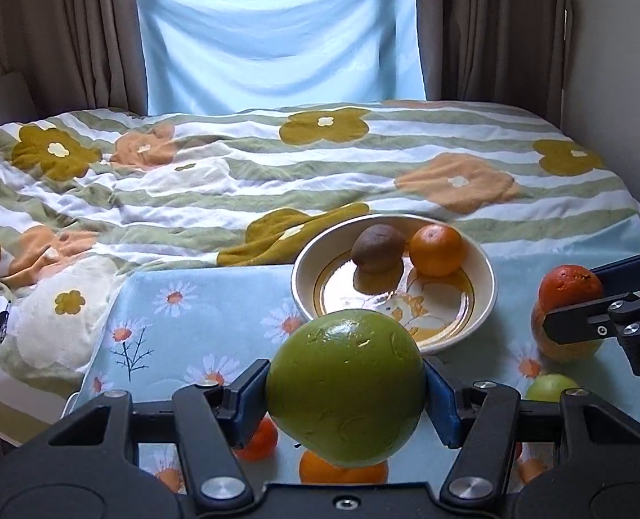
closer: point 294,260 or point 453,129: Point 294,260.
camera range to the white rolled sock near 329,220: Not visible.
point 151,31 distance from point 564,360: 172.2 cm.
depth gap the bowl near 483,299 vs point 265,477: 8.8 cm.
camera range to the flowered duvet near 241,175: 102.2 cm.
